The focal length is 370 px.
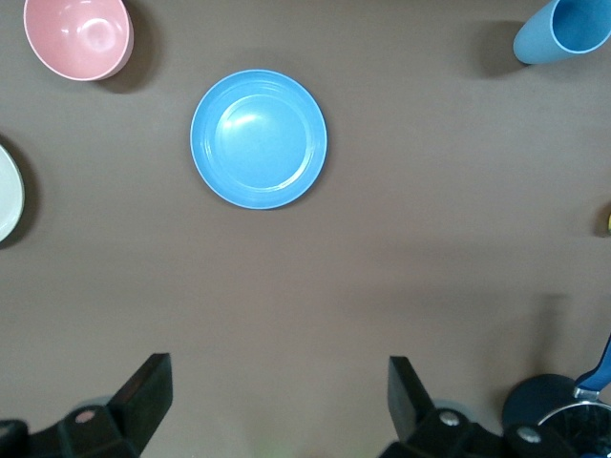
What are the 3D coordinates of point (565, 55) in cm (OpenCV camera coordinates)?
(32.2, -21.9, 45.8)

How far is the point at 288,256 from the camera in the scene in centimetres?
59.4

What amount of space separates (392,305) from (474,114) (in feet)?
1.06

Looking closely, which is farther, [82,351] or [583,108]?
[82,351]

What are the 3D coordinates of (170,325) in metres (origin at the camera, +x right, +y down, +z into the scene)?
(-0.231, 0.160, 0.618)

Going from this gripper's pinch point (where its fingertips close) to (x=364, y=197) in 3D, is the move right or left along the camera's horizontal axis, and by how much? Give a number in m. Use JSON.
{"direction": "right", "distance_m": 0.098}

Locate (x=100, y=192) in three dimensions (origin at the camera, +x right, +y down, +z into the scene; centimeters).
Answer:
(-32.4, -6.0, 57.4)

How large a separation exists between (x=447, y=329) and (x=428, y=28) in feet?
1.55

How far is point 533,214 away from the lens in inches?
22.86

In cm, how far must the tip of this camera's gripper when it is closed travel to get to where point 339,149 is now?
44.2

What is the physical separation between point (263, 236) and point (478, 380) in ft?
1.47

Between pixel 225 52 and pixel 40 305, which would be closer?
pixel 225 52

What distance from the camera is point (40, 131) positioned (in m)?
0.56

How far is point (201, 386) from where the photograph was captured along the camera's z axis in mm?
640

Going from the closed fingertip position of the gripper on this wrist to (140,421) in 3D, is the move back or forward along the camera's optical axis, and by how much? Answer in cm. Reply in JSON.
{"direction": "back", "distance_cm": 4.3}

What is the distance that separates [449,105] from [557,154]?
0.610ft

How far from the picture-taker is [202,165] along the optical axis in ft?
1.80

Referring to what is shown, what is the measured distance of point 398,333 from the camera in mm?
620

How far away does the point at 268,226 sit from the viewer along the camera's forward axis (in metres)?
0.58

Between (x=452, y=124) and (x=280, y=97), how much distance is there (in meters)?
0.26

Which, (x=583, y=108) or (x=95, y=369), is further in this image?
(x=95, y=369)

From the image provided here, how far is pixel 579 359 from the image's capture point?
0.63m

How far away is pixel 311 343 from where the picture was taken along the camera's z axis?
0.62 metres

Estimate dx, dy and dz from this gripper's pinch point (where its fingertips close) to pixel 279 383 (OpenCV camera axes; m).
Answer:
(-0.039, 0.205, 0.475)

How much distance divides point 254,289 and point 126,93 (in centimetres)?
35.7
